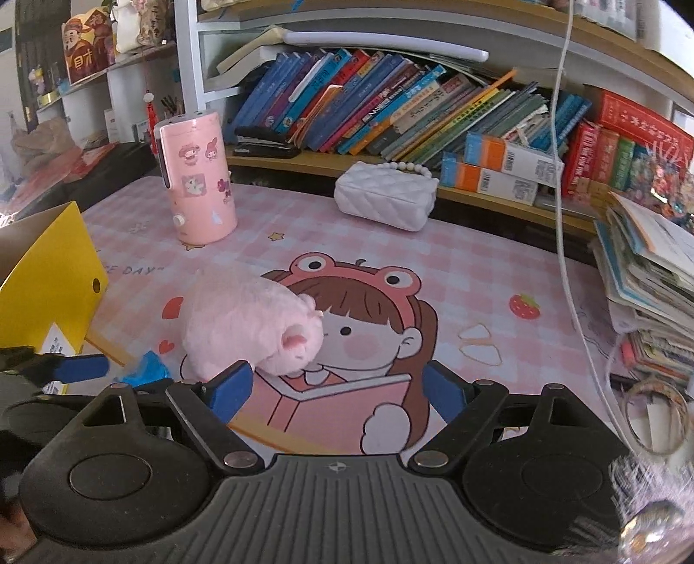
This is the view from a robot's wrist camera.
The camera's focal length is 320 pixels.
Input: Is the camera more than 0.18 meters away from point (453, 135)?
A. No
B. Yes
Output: B
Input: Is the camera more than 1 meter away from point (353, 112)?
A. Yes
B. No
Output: B
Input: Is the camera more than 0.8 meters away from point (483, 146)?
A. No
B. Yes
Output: A
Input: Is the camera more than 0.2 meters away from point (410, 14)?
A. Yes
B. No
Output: A
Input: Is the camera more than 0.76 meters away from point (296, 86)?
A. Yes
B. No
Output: B
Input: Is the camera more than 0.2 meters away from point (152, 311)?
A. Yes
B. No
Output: A
